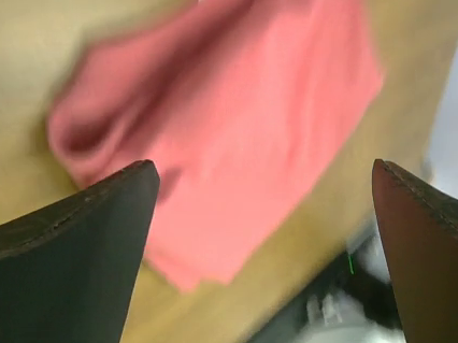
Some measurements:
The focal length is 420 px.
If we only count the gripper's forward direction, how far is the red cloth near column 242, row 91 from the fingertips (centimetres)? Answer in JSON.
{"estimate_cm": 9.1}
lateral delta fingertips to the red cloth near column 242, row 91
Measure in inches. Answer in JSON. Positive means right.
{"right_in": -0.6}
